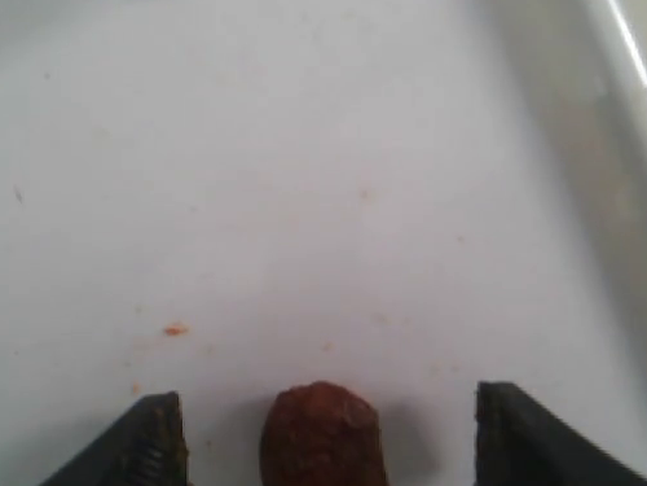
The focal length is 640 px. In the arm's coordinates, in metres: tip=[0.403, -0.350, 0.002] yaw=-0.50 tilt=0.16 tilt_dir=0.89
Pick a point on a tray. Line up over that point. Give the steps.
Tray: pixel (395, 191)
Spot straight below the gripper: (325, 435)
Offset right in the image ~ 0.014 m
Offset up in the image ~ 0.044 m
Image right, in the arm's axes = (cos(yaw), sin(yaw)) = (cos(-0.50), sin(-0.50)) = (0.878, -0.479)
Image up, in the arm's axes = (-sin(yaw), cos(yaw)) = (0.479, 0.878)
Move = offset right * image right + offset up * image up = 0.014 * (0.878, -0.479) + 0.044 * (0.479, 0.878) = (0.033, 0.032) m
Target = tip + move = (0.403, -0.350) + (0.033, 0.032) = (0.436, -0.318) m
Length of the move = sqrt(0.033**2 + 0.032**2) = 0.046 m
Lined up to begin with (within 0.02 m)? 0.046 >= 0.02, so no
